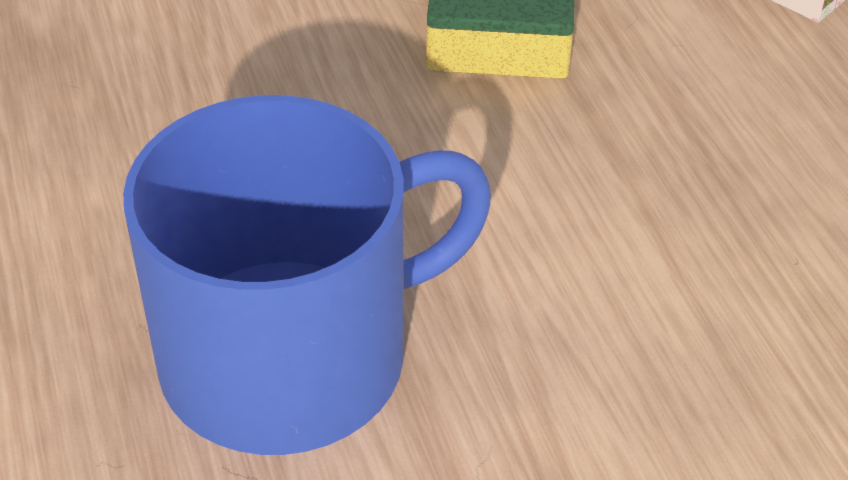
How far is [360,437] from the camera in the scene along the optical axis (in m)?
0.467

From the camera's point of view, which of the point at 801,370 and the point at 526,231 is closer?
the point at 801,370

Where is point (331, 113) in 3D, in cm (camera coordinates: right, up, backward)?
(-3.0, 4.1, -45.7)

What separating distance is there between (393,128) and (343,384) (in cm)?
15.8

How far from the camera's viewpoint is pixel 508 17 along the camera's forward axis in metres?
0.577

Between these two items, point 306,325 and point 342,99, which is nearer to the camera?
point 306,325

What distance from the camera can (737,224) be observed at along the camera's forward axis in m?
0.538

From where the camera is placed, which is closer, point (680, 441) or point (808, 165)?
point (680, 441)

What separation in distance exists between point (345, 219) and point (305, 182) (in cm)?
1.9

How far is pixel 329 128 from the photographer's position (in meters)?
0.462

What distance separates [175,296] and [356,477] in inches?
3.52

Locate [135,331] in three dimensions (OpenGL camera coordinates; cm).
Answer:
(-10.3, -3.3, -49.7)

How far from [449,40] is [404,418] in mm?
183

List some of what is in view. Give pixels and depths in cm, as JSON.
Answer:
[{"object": "mug", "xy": [275, 224], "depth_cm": 50.1}]

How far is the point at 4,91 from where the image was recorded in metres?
0.587

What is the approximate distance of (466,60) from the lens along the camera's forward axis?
591 millimetres

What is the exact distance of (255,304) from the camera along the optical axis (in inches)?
16.02

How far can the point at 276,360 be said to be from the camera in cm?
42.6
